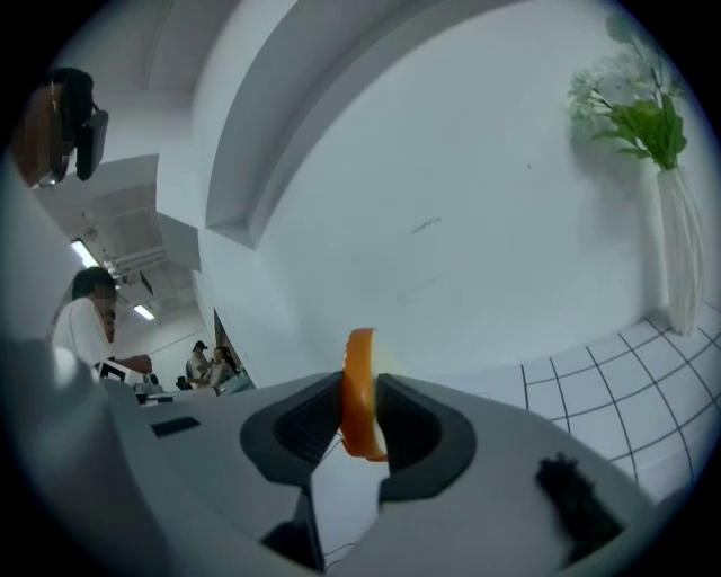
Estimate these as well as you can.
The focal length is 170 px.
**Question:** Who's closer to the camera, the spot at (453, 210) or the spot at (251, 240)?
A. the spot at (453, 210) B. the spot at (251, 240)
**Answer:** A. the spot at (453, 210)

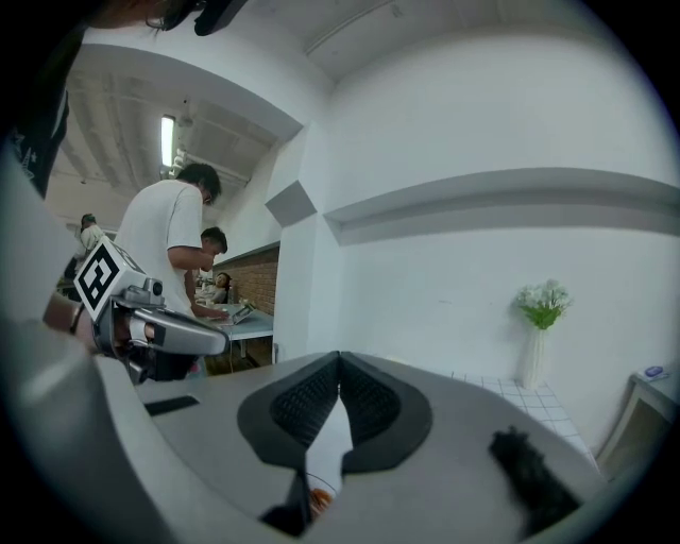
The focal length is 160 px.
**Question:** Who's closer to the camera, the spot at (462, 289) or the spot at (410, 250)?
A. the spot at (410, 250) B. the spot at (462, 289)
**Answer:** B. the spot at (462, 289)

